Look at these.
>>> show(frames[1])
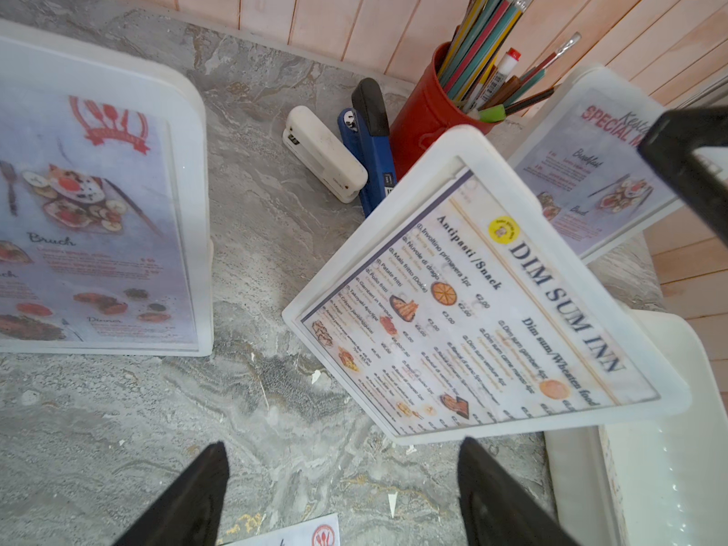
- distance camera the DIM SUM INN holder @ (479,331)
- 183 mm
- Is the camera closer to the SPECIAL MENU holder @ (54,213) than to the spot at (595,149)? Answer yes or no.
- yes
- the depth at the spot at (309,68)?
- 387 mm
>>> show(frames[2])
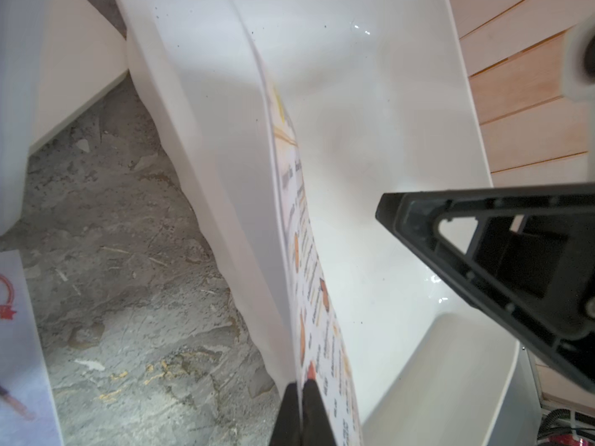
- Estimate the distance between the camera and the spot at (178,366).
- 156 mm
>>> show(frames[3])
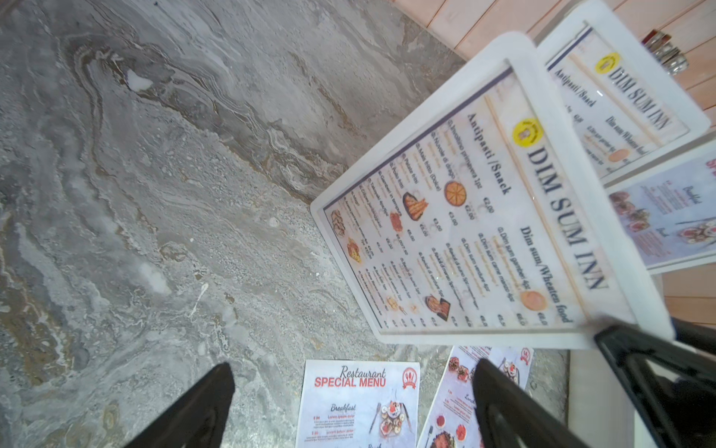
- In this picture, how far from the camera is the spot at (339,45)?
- 338 mm
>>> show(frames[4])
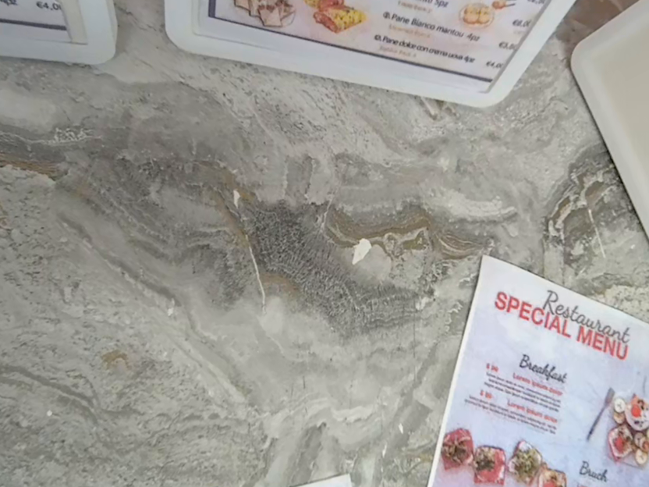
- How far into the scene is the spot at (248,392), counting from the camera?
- 227 mm
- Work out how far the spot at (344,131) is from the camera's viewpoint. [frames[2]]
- 243 mm
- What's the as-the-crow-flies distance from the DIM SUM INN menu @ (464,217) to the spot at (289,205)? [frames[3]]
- 180 mm
